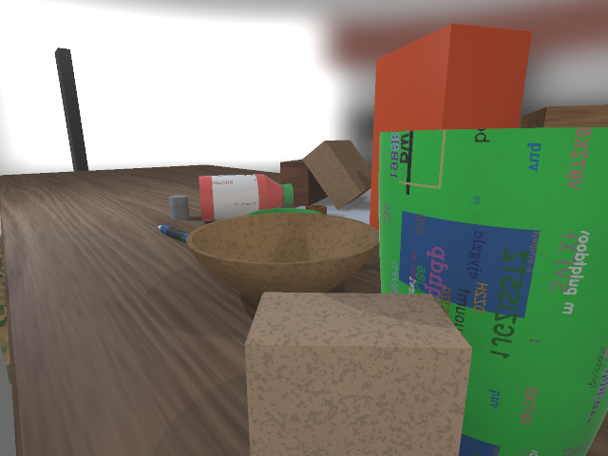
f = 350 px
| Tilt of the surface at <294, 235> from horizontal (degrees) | 49 |
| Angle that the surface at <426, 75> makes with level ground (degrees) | 90 |
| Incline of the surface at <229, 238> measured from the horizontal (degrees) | 52 |
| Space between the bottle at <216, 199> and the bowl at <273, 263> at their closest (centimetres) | 12.7 |
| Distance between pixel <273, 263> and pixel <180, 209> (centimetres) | 31.5 |
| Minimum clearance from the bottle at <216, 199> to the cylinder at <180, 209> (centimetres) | 1.8 |
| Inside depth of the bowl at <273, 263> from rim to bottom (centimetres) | 3.5 |
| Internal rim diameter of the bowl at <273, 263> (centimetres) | 12.8 |
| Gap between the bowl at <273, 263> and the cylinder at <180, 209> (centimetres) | 19.1 |
